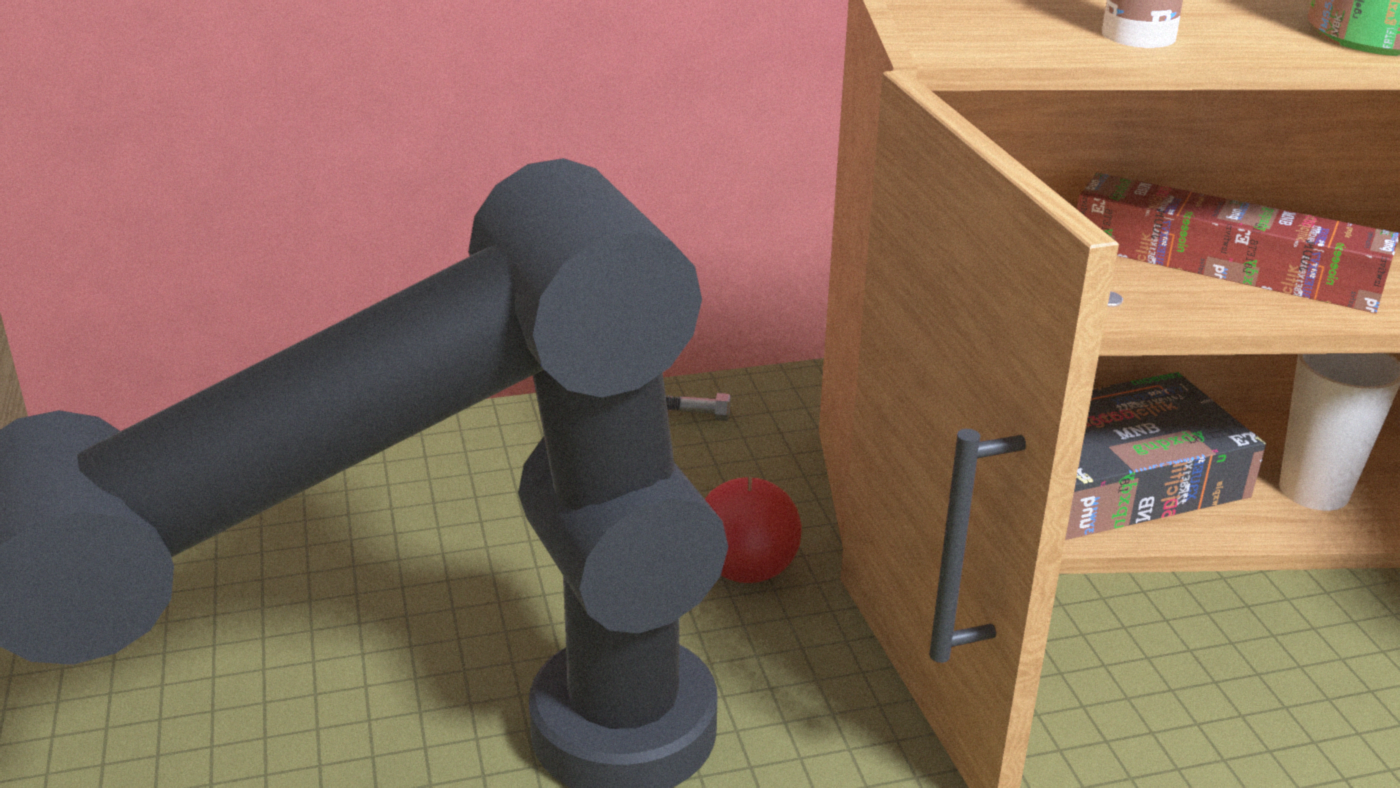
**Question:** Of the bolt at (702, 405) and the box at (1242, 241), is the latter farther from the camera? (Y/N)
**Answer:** N

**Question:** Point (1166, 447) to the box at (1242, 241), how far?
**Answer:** Looks like 15.8 centimetres.

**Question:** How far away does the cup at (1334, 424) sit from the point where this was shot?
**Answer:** The cup at (1334, 424) sits about 102.7 centimetres away.

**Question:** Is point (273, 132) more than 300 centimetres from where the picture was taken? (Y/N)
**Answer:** N

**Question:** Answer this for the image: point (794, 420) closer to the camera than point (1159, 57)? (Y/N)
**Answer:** N

